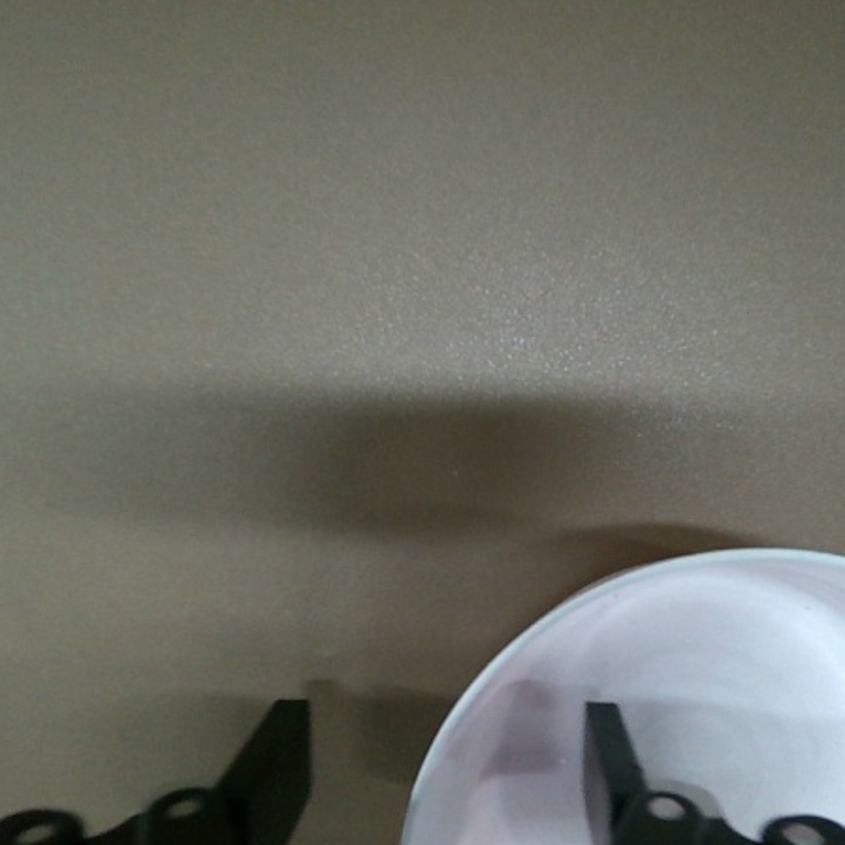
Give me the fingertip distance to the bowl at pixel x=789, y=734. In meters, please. 0.074 m
